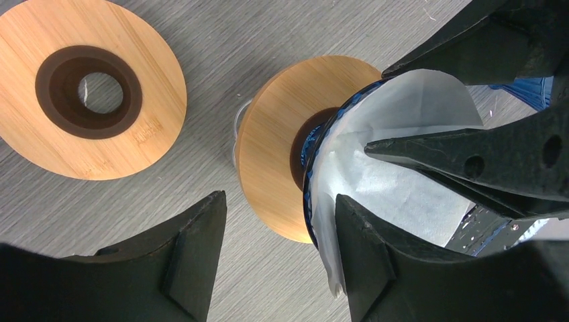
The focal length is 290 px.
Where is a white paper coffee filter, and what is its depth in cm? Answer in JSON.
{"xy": [421, 104], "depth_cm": 13.1}
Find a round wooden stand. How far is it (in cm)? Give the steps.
Pixel: (299, 98)
Edges: (260, 218), (329, 56)
Apparent size = √((329 − 260)² + (218 − 56)²) = 176 px
True size ≈ 10.3 cm
Distance = focal length × true size ÷ apparent size = 290 × 10.3 ÷ 176 = 17.0 cm
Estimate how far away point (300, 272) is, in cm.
31.4
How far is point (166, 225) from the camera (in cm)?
9.8
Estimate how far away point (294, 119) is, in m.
0.167
